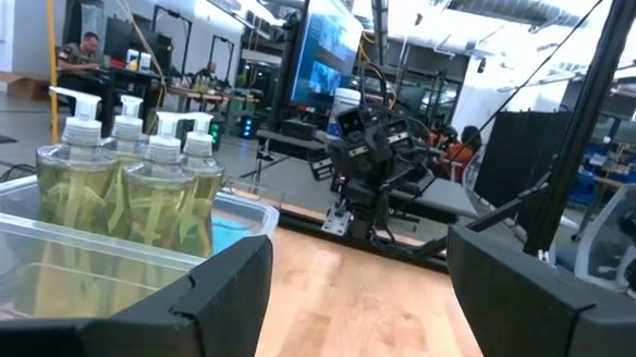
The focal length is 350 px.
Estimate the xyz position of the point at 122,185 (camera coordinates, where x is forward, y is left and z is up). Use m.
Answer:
(0.312, 0.172, -0.006)

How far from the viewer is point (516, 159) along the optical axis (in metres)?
4.658

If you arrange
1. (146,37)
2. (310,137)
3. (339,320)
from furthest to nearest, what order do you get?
1. (146,37)
2. (310,137)
3. (339,320)

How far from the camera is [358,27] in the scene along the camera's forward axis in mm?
1619

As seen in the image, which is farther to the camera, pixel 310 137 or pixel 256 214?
pixel 310 137

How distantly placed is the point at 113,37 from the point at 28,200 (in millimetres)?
4977

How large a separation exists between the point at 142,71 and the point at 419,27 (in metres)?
3.893

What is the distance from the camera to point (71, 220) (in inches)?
12.20

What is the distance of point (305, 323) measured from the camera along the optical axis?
0.477 meters

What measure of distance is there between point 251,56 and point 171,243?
565.3 cm

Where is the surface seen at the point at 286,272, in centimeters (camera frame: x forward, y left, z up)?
(60.1, 5.3, -16.0)

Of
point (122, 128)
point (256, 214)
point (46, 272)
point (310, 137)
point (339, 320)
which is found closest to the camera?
point (46, 272)

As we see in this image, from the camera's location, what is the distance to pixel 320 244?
755 millimetres

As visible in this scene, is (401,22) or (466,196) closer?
(466,196)

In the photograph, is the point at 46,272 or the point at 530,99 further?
the point at 530,99

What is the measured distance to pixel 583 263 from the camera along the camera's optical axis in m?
2.082

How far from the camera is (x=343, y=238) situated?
78.3 centimetres

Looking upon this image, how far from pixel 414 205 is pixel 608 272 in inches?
69.77

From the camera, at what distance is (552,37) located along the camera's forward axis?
495.7 cm

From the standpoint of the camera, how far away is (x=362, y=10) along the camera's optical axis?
5.137 meters

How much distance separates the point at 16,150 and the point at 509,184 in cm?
559.5

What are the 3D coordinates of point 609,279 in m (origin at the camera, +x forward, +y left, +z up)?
(2.050, -1.737, -0.601)

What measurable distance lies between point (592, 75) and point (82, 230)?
82.1cm
